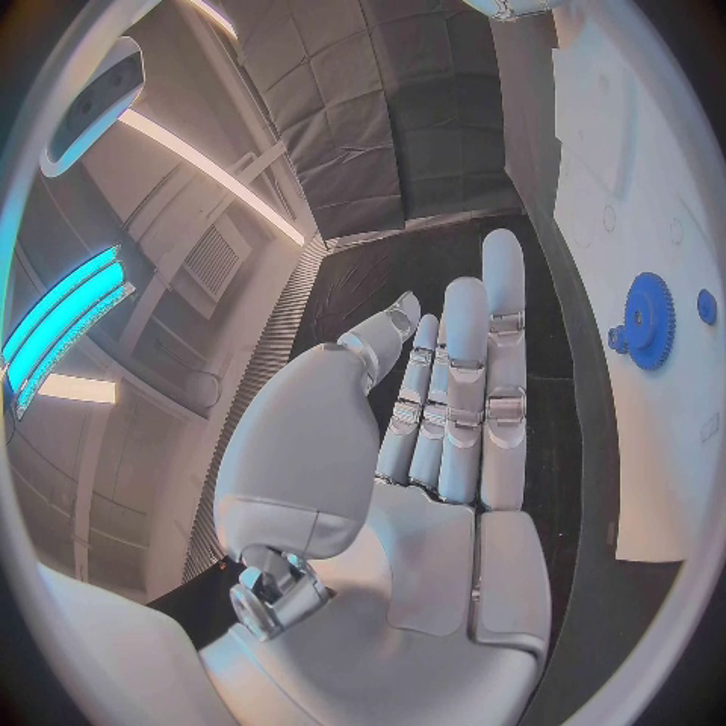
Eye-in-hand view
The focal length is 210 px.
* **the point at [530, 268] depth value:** 0.704 m.
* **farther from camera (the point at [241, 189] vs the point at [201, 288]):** The point at [201, 288].
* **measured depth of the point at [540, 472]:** 0.498 m.
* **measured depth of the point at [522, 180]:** 0.310 m.
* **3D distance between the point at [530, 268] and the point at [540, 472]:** 0.671 m.
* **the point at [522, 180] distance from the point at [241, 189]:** 1.522 m.
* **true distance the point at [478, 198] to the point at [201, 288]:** 1.949 m.
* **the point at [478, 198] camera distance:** 0.878 m.
